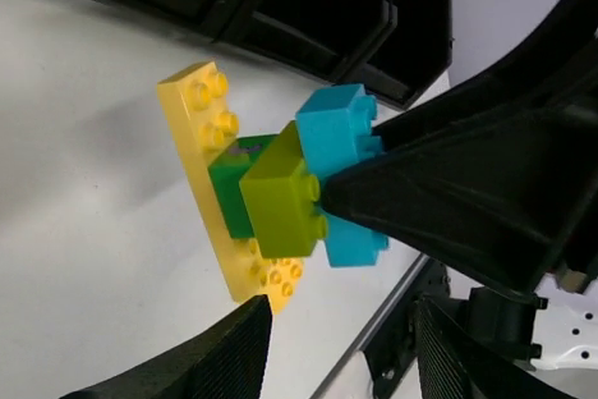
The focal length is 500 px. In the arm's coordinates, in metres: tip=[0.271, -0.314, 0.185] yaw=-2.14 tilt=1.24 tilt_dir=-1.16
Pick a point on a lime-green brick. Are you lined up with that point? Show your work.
Lime-green brick: pixel (280, 192)
Where the gripper would land if lowered straight down: (47, 283)
Offset right in the picture ~ 0.000 m
Offset up in the picture ~ 0.036 m
Picture right, in the arm's axes = (cos(yaw), sin(yaw)) = (cos(-2.14), sin(-2.14)) = (-0.539, -0.842)
Picture up, in the arm's axes = (-sin(yaw), cos(yaw)) = (0.842, -0.539)
Move = offset right * picture right + offset up * picture up = 0.000 * (-0.539, -0.842) + 0.036 * (0.842, -0.539) = (0.030, -0.019) m
New position = tip + move = (0.271, -0.314) + (0.030, -0.019) = (0.301, -0.333) m
Length of the move = sqrt(0.030**2 + (-0.019)**2) = 0.036 m
Lined up (within 0.02 m)? 0.036 >= 0.02, so no
